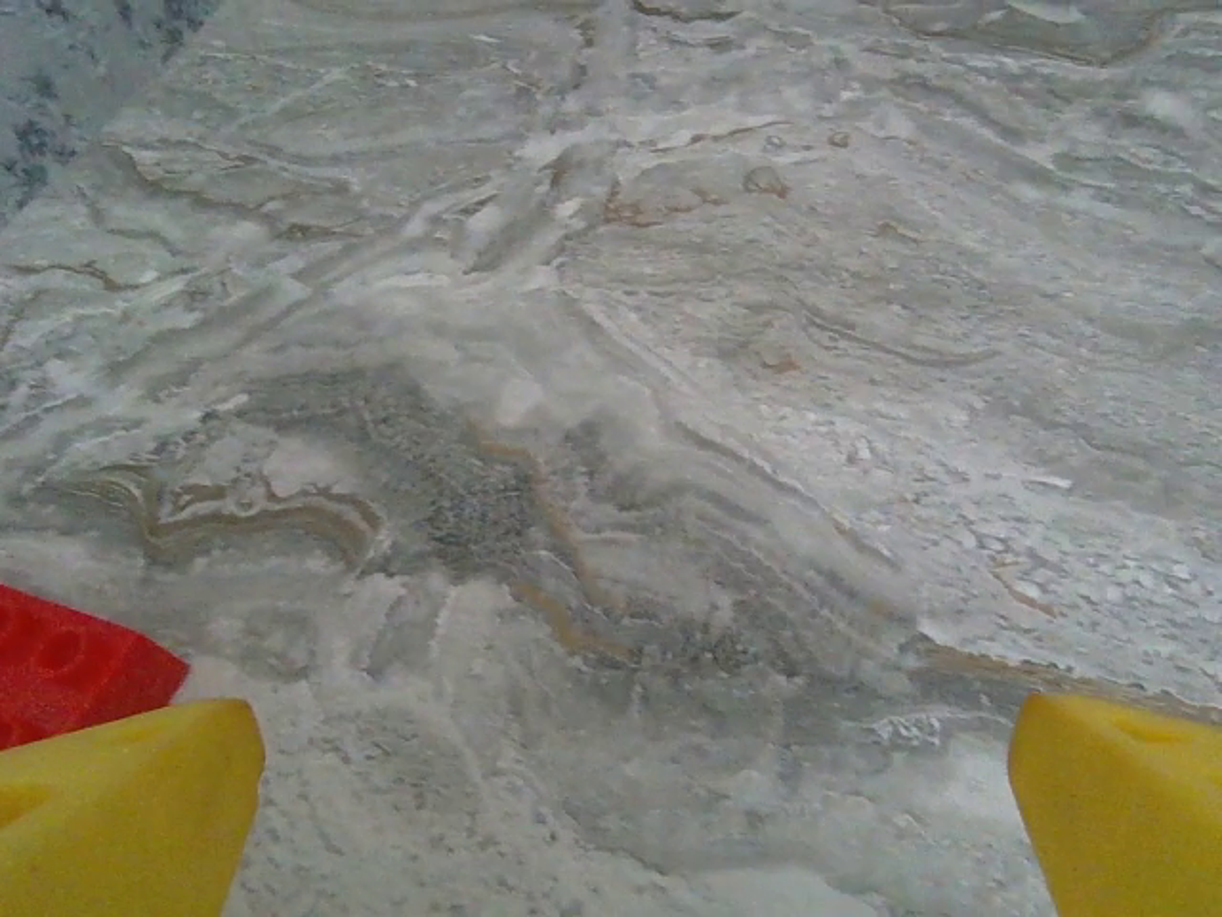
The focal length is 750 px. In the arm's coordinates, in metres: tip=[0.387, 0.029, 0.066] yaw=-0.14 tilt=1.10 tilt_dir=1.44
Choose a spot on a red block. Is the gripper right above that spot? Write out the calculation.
Red block: pixel (79, 669)
Where the gripper would land: (638, 825)
Offset right in the picture: about -0.099 m
Offset up in the picture: about 0.021 m
Picture right, in the arm's axes = (cos(yaw), sin(yaw)) = (cos(-0.14), sin(-0.14)) = (0.990, -0.140)
Picture up, in the arm's axes = (-sin(yaw), cos(yaw)) = (0.140, 0.990)
Move = offset right * picture right + offset up * picture up = -0.099 * (0.990, -0.140) + 0.021 * (0.140, 0.990) = (-0.095, 0.035) m
New position = tip + move = (0.387, 0.029) + (-0.095, 0.035) = (0.292, 0.064) m
Length of the move = sqrt((-0.095)^2 + 0.035^2) = 0.101 m
Lined up (within 0.02 m)? 0.101 >= 0.02, so no
